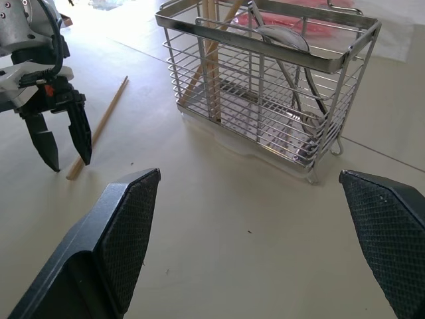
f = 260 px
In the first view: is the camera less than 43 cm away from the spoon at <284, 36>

yes

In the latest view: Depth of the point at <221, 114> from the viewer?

It's roughly 35.5 cm from the lens.

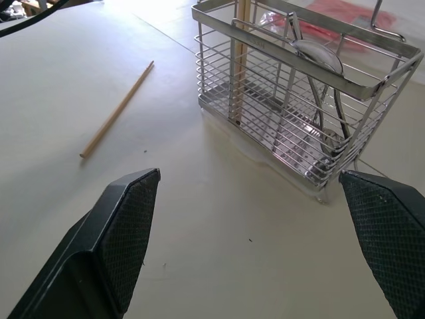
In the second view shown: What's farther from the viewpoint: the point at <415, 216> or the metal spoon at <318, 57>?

Probably the metal spoon at <318, 57>.

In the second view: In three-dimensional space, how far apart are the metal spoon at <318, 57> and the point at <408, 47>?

Straight line: 8.6 cm.

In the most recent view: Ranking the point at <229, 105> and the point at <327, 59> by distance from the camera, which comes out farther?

The point at <229, 105> is the farther one.

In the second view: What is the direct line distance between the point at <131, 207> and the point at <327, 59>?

Close to 17.8 cm.

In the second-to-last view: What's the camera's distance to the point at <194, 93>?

That's 37.8 cm.

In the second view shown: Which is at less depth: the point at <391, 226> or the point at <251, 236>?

the point at <391, 226>

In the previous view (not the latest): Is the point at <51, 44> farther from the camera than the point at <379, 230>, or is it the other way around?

My answer is the point at <51, 44>.

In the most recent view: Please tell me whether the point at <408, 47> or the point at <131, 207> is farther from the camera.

The point at <408, 47>.

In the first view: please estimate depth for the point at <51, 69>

Looks like 27.7 cm.

